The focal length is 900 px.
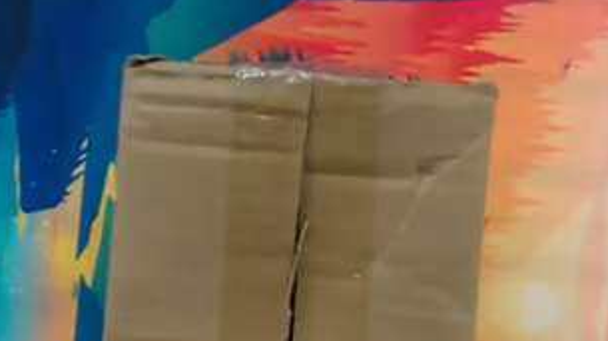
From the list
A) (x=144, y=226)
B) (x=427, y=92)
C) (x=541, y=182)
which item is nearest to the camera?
(x=427, y=92)

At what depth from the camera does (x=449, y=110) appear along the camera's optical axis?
0.23 m

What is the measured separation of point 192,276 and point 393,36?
185 mm

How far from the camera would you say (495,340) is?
1.321 ft

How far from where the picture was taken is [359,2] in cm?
40.6

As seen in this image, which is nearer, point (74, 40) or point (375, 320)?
point (375, 320)

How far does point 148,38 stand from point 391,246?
0.689 ft

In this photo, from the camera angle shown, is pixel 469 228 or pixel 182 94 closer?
pixel 469 228

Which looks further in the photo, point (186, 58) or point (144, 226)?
point (186, 58)

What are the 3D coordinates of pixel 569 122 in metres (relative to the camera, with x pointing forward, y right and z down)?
(0.405, 0.117, -0.021)

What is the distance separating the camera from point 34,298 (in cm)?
40.4

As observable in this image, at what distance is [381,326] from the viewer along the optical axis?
9.29 inches

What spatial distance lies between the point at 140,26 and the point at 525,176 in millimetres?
184

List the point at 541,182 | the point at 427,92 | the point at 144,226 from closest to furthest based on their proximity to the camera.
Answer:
the point at 427,92
the point at 144,226
the point at 541,182

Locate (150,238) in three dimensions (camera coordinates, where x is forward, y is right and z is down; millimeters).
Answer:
(261, -45, 20)

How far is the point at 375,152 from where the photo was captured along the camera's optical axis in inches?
9.24

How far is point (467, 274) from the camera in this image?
23.6 centimetres

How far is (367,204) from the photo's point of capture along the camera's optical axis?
236 millimetres

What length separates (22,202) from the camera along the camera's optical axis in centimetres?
40.5

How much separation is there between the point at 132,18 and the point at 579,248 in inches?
8.80

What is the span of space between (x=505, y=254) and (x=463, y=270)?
174 mm

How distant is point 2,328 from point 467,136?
0.853 feet

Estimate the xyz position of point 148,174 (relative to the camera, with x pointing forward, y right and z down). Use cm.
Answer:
(26.2, -4.5, 0.1)
